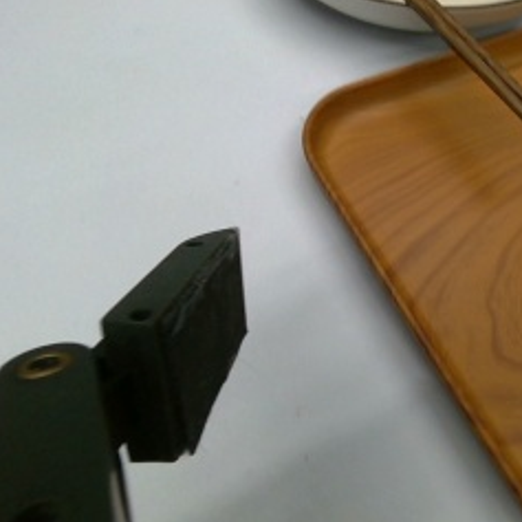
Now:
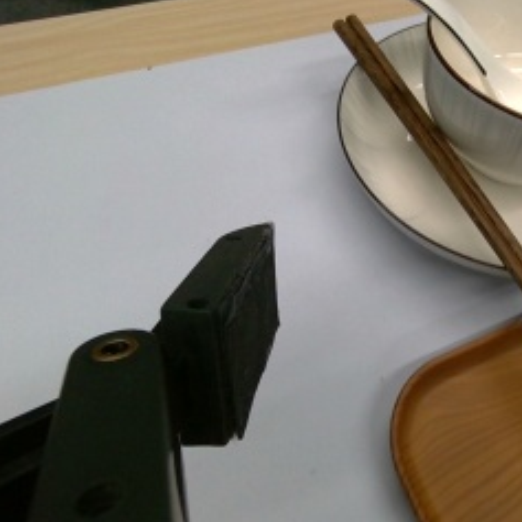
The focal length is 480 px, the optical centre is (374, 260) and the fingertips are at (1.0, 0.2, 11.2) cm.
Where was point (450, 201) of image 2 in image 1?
out of view
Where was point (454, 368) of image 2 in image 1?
[364, 103]
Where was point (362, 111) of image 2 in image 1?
out of view
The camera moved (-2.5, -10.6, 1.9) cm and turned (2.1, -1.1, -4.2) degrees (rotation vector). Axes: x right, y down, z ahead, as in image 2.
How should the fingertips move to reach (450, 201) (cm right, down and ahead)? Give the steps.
Match in image 1: out of view, so can't triangulate
Depth ≈ 23.9 cm
Right of the camera = (x − centre x) × depth ÷ focal length = (450 − 374) × 23.9 ÷ 480 = 3.8 cm
Down from the camera = (y − centre y) × depth ÷ focal length = (201 − 260) × 23.9 ÷ 480 = -2.9 cm
Offset = (right, down, depth) − fingertips = (3.8, -2.9, 23.9) − (1.0, 0.2, 11.2) = (2.8, -3.1, 12.7) cm
Would the fingertips close on that exact spot? no
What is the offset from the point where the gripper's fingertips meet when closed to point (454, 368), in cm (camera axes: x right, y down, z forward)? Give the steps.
Match in image 1: (364, 103)
Lens distortion: small
Corrected for the turn = (364, 103) rotated by (-2.1, 1.1, 4.2) degrees = (384, 122)
Shift in y = 122 − 368 = -246 px
Pixels from centre = 122 − 260 = -138 px
Depth = (focal length × move down − pixels from centre × move ahead) ÷ shift = (480 × (-10.6) − (-138) × 1.9) ÷ (-246) = (-5088 − (-262.2)) ÷ (-246) = -4825.8 ÷ (-246) = 19.6 cm
Right of the camera = (x − centre x) × depth ÷ focal length = (454 − 374) × 19.6 ÷ 480 = 3.3 cm
Down from the camera = (y − centre y) × depth ÷ focal length = (368 − 260) × 19.6 ÷ 480 = 4.4 cm
Offset = (right, down, depth) − fingertips = (3.3, 4.4, 19.6) − (1.0, 0.2, 11.2) = (2.3, 4.2, 8.4) cm
Would the fingertips close on that exact spot? no
